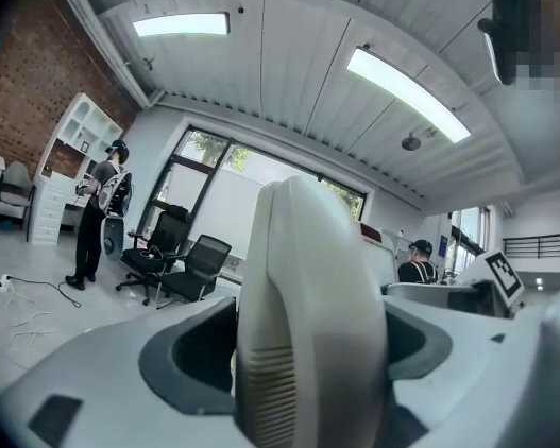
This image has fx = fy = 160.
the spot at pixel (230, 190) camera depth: 257.7 centimetres
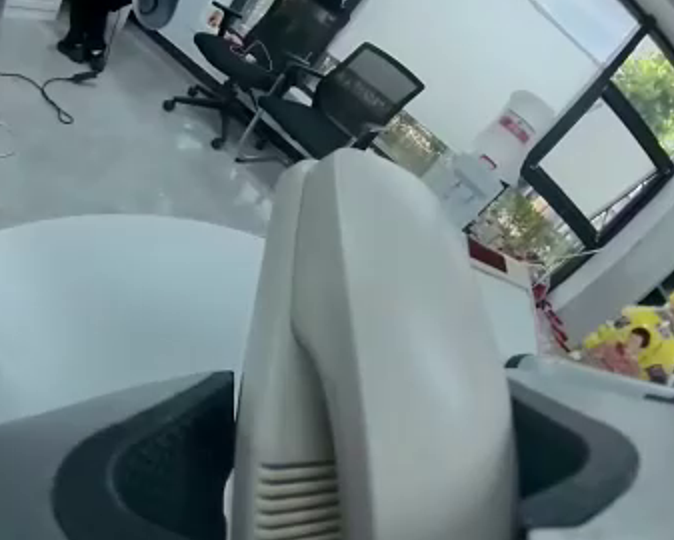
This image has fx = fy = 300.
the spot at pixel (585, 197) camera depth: 178.3 centimetres
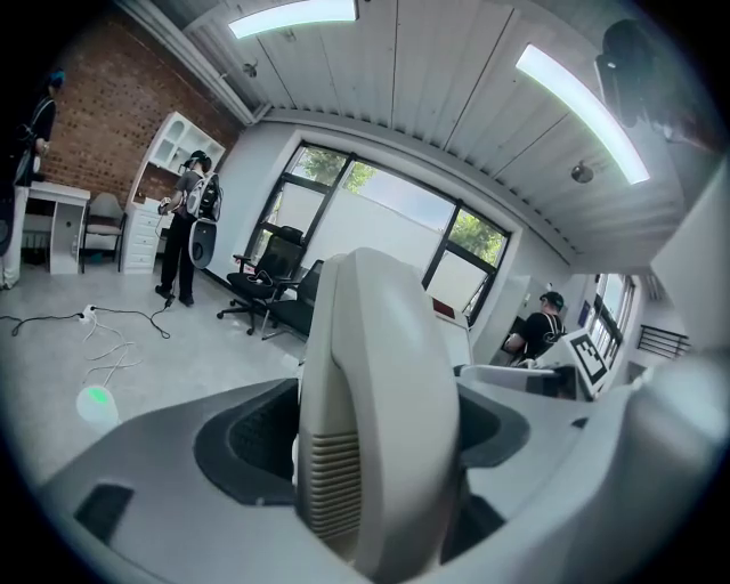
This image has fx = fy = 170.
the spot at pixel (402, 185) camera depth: 221.0 centimetres
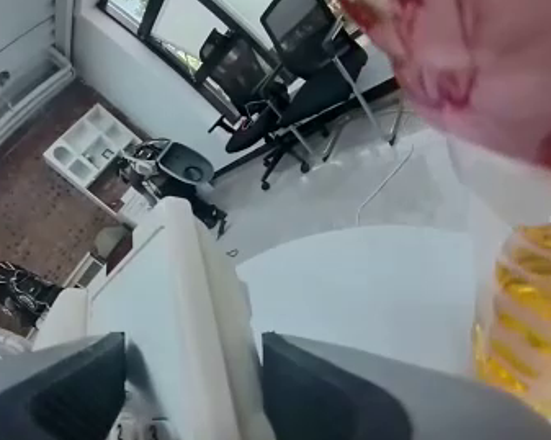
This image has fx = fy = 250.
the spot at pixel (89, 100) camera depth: 255.6 centimetres
